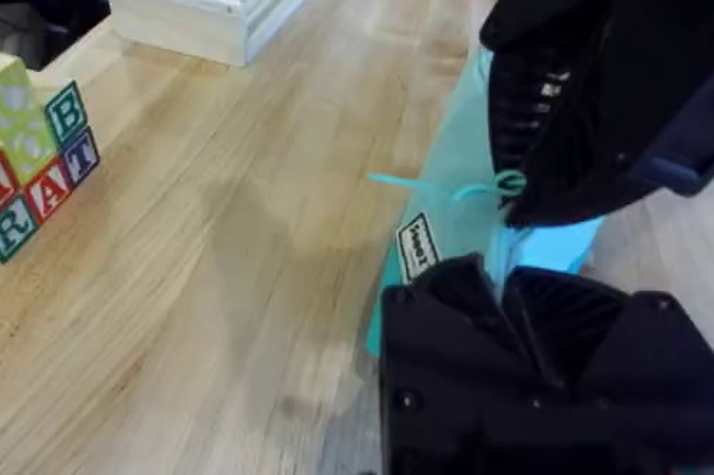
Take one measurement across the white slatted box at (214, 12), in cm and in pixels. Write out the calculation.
True size ~ 15.6 cm
Opposite edges: (113, 12), (294, 12)
Size in pixels = 294 - 113 = 181 px
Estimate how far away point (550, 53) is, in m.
0.184
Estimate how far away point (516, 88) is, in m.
0.194
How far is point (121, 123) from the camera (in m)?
0.361
